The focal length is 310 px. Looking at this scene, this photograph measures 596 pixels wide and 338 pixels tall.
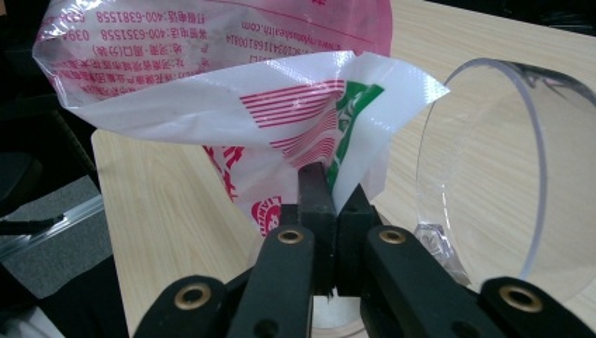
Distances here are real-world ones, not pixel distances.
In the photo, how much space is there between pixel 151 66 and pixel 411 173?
9.49 inches

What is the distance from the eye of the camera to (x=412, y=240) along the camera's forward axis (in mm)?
73

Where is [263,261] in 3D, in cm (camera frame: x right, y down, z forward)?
(-0.7, 2.0, 6.5)

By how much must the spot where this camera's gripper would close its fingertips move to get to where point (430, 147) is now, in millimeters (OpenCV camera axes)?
(51, -16, 24)

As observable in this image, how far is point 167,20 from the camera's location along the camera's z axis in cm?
12.8

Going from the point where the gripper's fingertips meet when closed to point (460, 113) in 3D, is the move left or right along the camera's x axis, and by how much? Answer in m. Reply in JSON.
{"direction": "right", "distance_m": 0.057}

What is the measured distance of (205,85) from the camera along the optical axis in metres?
0.096

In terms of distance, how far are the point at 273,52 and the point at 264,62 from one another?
0.046 metres

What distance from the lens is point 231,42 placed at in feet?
0.444

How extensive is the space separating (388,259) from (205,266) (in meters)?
0.235

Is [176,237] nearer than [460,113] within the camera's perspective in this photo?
No

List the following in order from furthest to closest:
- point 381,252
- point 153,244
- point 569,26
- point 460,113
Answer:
point 569,26 > point 153,244 > point 460,113 > point 381,252

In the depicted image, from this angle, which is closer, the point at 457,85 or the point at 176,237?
the point at 457,85

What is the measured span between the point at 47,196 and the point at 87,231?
1.211 ft

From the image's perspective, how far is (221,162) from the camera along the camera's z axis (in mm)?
147

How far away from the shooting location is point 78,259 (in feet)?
3.541

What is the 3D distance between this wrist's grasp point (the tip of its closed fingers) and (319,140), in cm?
1.8

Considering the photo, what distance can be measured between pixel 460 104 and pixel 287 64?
0.232 ft

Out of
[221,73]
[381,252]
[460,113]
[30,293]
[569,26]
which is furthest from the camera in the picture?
[569,26]

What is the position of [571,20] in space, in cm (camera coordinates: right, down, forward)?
(131.8, -71.2, 146.5)

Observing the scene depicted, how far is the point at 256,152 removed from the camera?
0.411ft

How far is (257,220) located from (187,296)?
10.9 cm

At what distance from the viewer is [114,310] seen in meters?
0.333

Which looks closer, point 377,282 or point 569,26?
point 377,282

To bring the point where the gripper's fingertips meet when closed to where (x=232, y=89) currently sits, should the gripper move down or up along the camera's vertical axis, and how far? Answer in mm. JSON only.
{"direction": "up", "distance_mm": 32}

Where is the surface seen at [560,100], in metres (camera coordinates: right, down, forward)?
(0.062, -0.016, 0.071)

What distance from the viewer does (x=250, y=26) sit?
0.138 m
